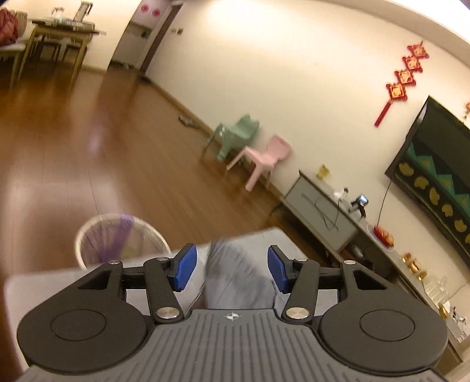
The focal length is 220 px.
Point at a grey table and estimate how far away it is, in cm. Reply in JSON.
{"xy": [59, 282], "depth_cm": 21.3}
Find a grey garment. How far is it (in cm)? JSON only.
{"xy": [238, 276], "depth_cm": 40.5}
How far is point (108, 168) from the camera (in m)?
1.305
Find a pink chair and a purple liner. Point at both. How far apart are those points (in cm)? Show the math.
Pink chair: at (264, 159), depth ≈ 212.5 cm
Purple liner: at (120, 238), depth ≈ 62.1 cm
Offset in the image plane ≈ 83.1 cm
Depth offset = 212.5 − 62.1 = 150.4 cm
Total distance = √(offset in the image plane² + depth offset²) = √(83.1² + 150.4²) = 171.8 cm
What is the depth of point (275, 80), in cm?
217.6
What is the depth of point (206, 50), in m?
2.871
